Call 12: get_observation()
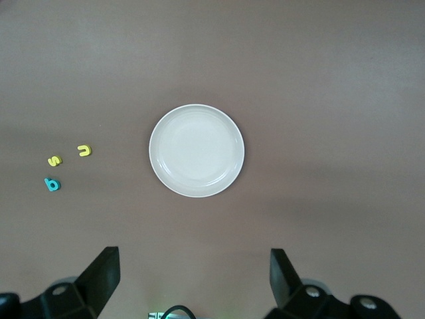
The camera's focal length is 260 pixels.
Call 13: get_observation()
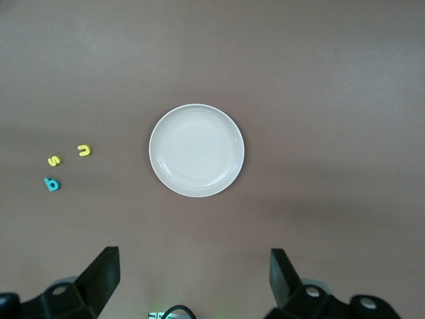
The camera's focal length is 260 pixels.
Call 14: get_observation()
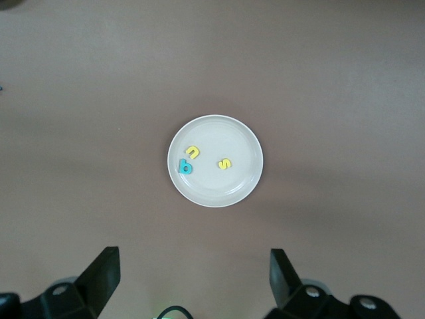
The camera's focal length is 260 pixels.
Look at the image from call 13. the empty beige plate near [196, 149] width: 20.0 cm
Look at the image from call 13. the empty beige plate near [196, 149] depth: 55.3 cm
